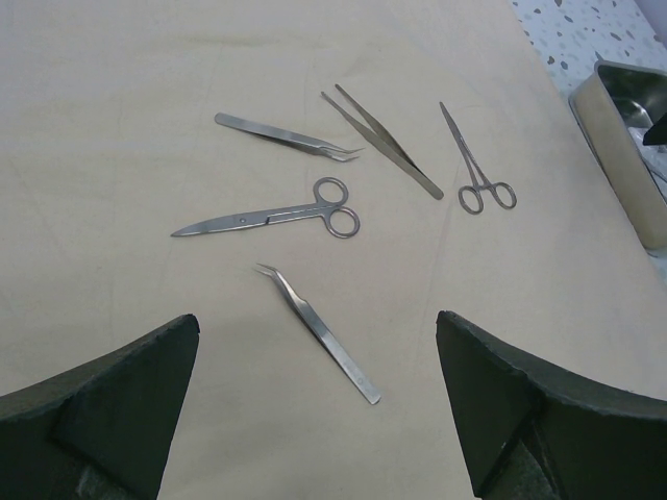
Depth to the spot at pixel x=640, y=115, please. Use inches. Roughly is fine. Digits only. 21
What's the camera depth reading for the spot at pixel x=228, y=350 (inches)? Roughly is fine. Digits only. 10
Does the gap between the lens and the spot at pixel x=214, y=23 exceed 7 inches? yep
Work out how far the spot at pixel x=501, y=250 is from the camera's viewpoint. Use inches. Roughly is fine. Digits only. 14
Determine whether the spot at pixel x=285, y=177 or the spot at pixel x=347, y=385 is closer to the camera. spot at pixel x=347, y=385
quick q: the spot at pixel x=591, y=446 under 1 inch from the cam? nope
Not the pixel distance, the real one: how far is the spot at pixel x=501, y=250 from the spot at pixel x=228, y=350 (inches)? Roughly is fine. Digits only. 10
